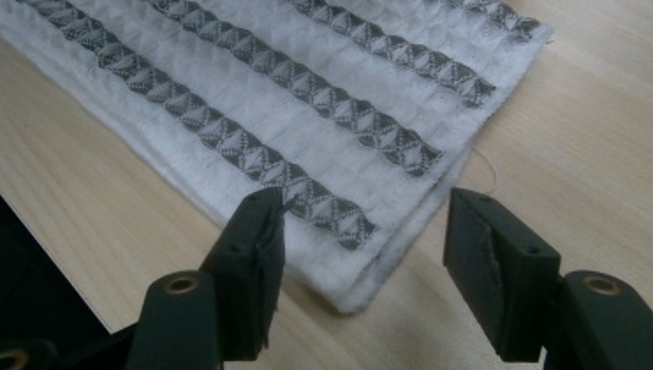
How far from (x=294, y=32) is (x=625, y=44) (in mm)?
143

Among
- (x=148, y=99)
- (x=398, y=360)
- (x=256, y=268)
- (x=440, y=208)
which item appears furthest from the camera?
(x=148, y=99)

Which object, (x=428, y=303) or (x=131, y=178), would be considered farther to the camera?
(x=131, y=178)

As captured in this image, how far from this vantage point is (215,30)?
0.167 meters

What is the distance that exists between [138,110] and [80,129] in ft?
0.075

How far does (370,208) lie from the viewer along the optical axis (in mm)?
129

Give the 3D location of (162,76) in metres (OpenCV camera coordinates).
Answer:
(-0.067, -0.044, 0.157)

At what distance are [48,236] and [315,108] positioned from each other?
0.336 ft

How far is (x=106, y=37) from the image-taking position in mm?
168

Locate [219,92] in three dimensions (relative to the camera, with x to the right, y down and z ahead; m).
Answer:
(-0.042, -0.037, 0.152)

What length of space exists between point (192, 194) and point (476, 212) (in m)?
0.094

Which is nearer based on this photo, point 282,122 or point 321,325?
point 321,325

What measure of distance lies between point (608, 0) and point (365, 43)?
0.391ft

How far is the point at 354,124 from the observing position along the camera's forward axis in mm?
142

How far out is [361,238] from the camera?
0.399 feet

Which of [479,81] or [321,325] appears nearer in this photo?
[321,325]

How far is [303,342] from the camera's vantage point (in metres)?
0.111

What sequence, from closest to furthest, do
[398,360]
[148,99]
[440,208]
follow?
[398,360]
[440,208]
[148,99]

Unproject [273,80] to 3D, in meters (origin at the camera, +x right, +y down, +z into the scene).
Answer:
(-0.021, -0.042, 0.154)

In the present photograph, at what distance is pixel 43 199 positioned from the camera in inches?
5.28

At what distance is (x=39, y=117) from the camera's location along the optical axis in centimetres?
15.1

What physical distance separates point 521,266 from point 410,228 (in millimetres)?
60

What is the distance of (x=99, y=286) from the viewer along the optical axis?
0.120 meters
